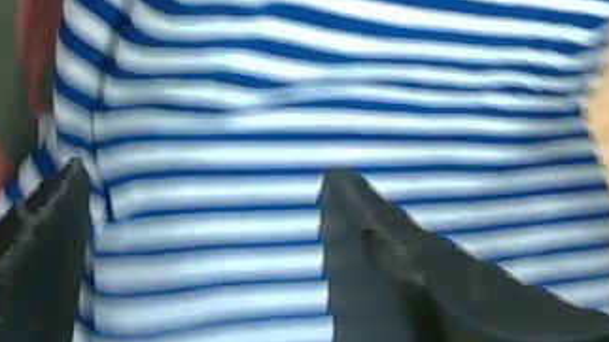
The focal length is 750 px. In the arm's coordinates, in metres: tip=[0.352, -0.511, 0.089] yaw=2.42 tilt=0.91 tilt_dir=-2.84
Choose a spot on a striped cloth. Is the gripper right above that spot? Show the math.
Striped cloth: at (294, 8)
Going straight down, the gripper lands at: (148, 159)
Gap right in the image ≈ 0.033 m
Gap up in the image ≈ 0.035 m
Image right, in the arm's axes = (cos(yaw), sin(yaw)) = (cos(2.42), sin(2.42)) = (-0.751, 0.661)
Image up, in the arm's axes = (-sin(yaw), cos(yaw)) = (-0.661, -0.751)
Move = gap right × image right + gap up × image up = 0.033 × (-0.751, 0.661) + 0.035 × (-0.661, -0.751) = (-0.048, -0.004) m
Goal = tip + move = (0.352, -0.511) + (-0.048, -0.004) = (0.304, -0.515) m
Distance to move = √((-0.048)² + (-0.004)²) = 0.048 m
Lined up (within 0.02 m)? 0.048 ≥ 0.02, so no
